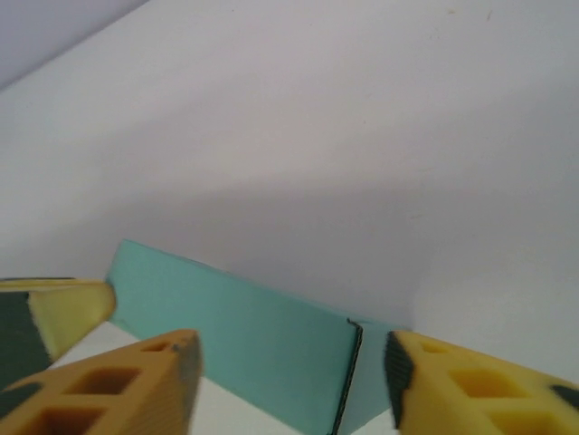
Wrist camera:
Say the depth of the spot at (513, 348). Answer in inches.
7.3 inches
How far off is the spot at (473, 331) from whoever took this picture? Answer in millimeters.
195 millimeters
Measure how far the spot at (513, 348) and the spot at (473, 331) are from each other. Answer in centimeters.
2.0 centimeters
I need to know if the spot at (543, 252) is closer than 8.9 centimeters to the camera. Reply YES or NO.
NO
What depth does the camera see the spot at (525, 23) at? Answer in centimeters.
23.4 centimeters
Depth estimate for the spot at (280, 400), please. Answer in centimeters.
12.7 centimeters
